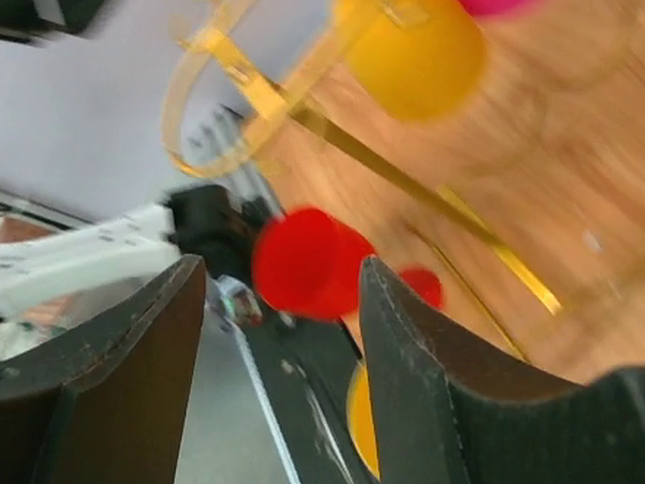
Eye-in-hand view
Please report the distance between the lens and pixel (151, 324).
About 98 mm.
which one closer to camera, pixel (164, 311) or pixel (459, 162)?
Pretty sure it's pixel (164, 311).
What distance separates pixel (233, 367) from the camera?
Close to 678 mm.
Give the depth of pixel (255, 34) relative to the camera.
811 mm, roughly.
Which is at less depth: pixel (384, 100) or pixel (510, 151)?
Pretty sure it's pixel (384, 100).
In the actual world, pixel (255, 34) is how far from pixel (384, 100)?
Estimated: 512 mm.
